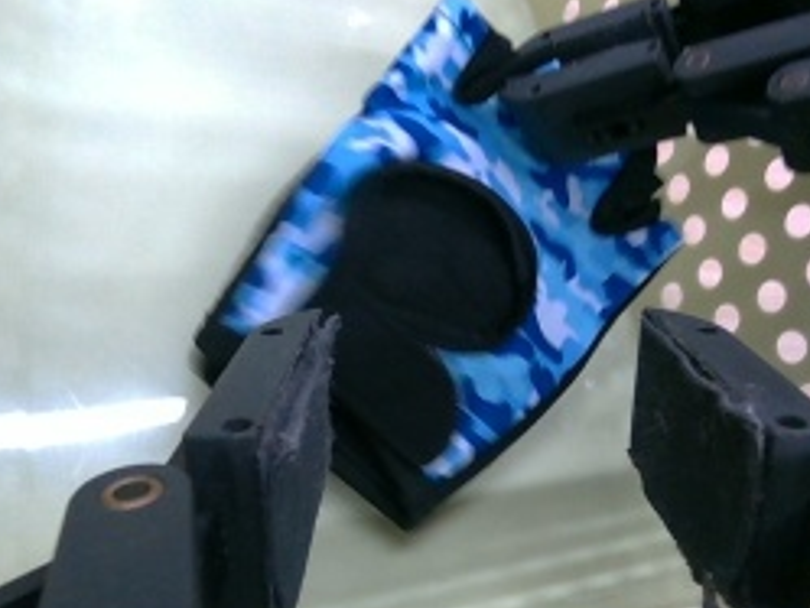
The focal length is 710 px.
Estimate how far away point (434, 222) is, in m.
0.167
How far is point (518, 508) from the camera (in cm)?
19.5
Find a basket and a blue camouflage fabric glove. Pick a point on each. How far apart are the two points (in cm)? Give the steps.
Basket: pixel (73, 86), depth ≈ 18.8 cm
Blue camouflage fabric glove: pixel (479, 251), depth ≈ 17.2 cm
Difference across the image ≈ 11.7 cm
Depth difference = 18.8 - 17.2 = 1.6 cm
Distance = √(difference across the image² + depth difference²) = √(11.7² + 1.6²) = 11.8 cm
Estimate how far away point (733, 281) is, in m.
0.205
